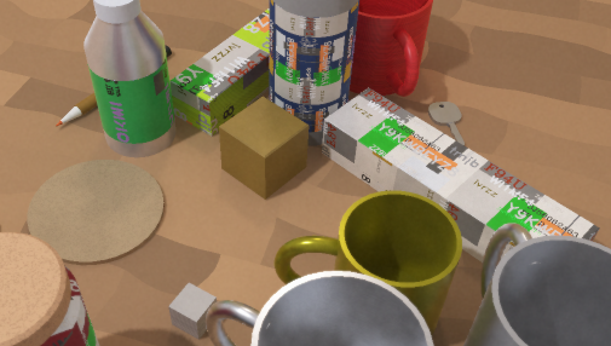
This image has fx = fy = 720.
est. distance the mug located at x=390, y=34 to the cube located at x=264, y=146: 6 inches
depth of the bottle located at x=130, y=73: 19 inches
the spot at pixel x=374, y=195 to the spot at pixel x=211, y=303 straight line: 5 inches
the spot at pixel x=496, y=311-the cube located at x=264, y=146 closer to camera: the spot at pixel x=496, y=311
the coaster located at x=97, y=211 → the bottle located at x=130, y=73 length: 4 inches
